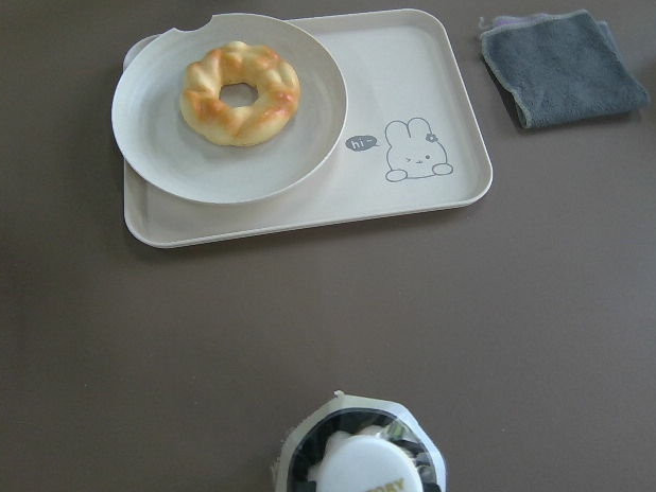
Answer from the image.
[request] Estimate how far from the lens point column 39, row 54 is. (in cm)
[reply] Approximately 47.3 cm.
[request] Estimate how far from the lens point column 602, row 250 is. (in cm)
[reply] Approximately 40.4 cm.
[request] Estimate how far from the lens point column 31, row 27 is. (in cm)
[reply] Approximately 48.6 cm.
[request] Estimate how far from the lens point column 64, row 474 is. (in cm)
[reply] Approximately 33.2 cm.
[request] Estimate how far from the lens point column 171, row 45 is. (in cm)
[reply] Approximately 45.2 cm.
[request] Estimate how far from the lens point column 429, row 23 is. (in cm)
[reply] Approximately 48.9 cm.
